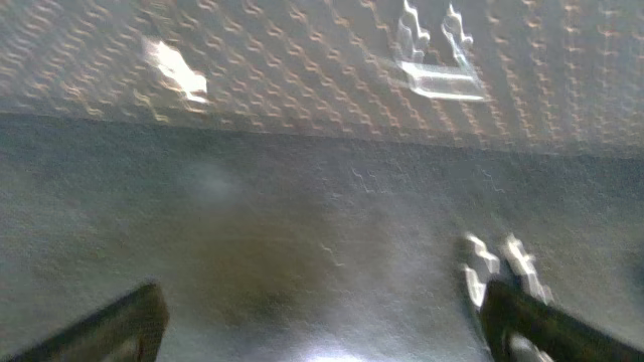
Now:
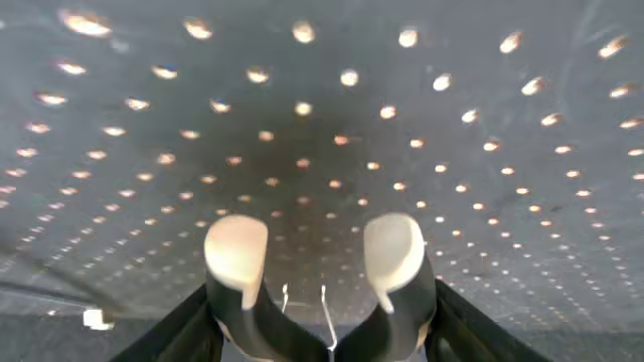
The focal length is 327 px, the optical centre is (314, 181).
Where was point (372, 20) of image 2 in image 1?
out of view
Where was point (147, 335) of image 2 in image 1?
on the gripper
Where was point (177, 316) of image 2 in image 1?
on the gripper
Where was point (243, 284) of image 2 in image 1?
moved
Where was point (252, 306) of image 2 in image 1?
moved
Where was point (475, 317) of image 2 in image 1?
on the gripper
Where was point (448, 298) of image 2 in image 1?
on the gripper
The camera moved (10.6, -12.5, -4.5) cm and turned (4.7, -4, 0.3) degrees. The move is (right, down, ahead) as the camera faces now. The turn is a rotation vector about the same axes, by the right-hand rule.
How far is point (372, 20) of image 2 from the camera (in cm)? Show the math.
In image 1: out of view, so can't triangulate
Depth by eye: about 8.2 cm
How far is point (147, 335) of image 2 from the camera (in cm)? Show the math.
In image 1: it moves with the camera, so can't triangulate
Depth by eye: about 7.7 cm
